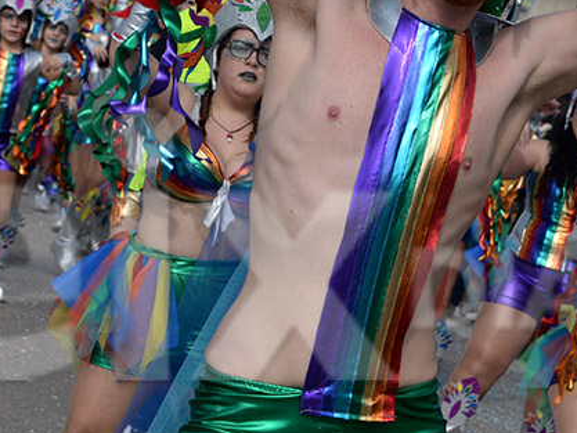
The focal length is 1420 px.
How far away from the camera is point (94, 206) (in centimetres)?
954

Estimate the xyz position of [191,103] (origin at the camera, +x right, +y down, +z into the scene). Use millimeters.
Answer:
(-343, -402, 5036)

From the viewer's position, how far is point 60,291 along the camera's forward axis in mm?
4803

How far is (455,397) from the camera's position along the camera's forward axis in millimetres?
6800

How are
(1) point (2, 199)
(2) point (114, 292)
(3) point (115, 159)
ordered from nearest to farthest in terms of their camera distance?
(2) point (114, 292), (3) point (115, 159), (1) point (2, 199)

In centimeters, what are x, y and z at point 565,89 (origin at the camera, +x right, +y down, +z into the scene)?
(62, -29, 319)

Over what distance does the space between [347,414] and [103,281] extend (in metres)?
2.10

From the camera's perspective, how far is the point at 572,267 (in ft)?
23.2

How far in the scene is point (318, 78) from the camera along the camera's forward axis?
9.54 ft

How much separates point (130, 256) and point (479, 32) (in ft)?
6.94

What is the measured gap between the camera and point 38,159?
9459mm

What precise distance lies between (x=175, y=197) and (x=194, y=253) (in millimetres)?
212

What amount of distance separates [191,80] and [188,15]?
0.26 meters

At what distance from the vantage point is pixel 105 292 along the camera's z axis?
4714 millimetres

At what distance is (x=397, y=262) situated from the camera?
2896 mm

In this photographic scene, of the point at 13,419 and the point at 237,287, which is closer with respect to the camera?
the point at 237,287

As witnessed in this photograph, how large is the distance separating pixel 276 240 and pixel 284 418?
36 cm

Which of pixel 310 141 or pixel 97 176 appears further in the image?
pixel 97 176

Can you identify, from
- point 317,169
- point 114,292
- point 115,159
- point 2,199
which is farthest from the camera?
point 2,199

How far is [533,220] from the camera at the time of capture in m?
7.45

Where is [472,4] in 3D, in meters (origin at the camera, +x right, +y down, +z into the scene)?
(0.39, -0.45, 2.99)

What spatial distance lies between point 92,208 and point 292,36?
6865mm

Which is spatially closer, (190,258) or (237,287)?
(237,287)
